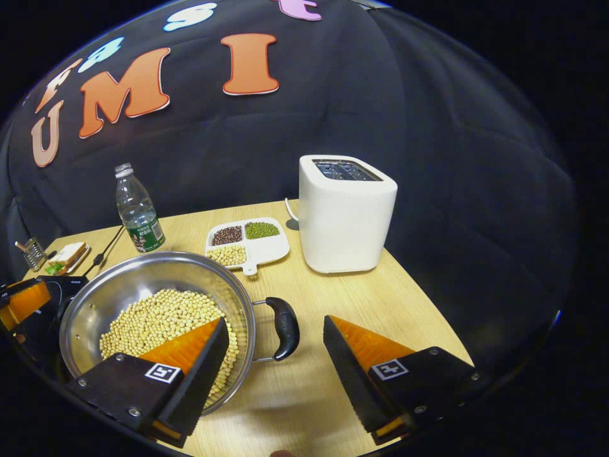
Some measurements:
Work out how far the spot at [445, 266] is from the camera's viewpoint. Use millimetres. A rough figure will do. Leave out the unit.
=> 572
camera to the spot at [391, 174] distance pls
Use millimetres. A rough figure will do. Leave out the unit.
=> 692
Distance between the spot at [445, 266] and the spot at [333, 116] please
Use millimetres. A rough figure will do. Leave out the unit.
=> 672
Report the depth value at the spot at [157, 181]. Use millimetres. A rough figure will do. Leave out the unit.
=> 504
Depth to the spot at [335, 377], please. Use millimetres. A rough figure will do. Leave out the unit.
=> 161
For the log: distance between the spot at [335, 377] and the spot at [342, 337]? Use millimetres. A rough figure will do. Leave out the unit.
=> 114
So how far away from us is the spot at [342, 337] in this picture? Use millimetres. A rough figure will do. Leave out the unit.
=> 111
